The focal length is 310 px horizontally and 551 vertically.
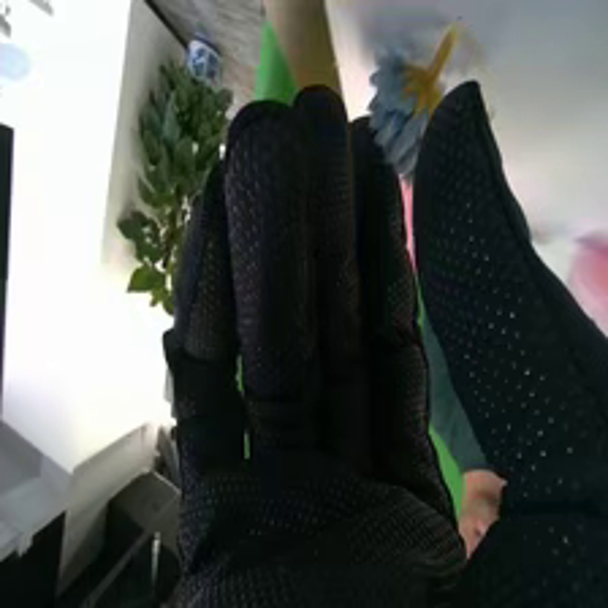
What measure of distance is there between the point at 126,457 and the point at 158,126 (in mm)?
1802

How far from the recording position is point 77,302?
7.138 ft

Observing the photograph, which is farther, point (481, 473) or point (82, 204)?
point (82, 204)

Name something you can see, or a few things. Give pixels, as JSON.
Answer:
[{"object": "blue-grey flower", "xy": [400, 115]}]

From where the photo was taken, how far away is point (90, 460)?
8.252 ft

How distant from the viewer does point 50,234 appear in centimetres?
211.5

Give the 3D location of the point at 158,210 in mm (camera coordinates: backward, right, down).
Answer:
(-2363, -1147, -400)

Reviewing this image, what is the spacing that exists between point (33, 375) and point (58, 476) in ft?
1.65

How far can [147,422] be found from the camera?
3.09 metres

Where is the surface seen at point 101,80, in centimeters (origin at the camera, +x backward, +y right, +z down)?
(-197.9, -133.7, -81.4)

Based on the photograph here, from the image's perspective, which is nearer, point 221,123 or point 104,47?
point 104,47

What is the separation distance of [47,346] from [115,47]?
4.317 feet

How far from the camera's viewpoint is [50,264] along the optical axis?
2143 millimetres

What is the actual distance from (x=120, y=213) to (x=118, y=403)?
99.0cm

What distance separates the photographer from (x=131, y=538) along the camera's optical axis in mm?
2739

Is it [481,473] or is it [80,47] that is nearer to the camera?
[481,473]

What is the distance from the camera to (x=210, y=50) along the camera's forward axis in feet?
7.62

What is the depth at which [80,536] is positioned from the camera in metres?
2.56
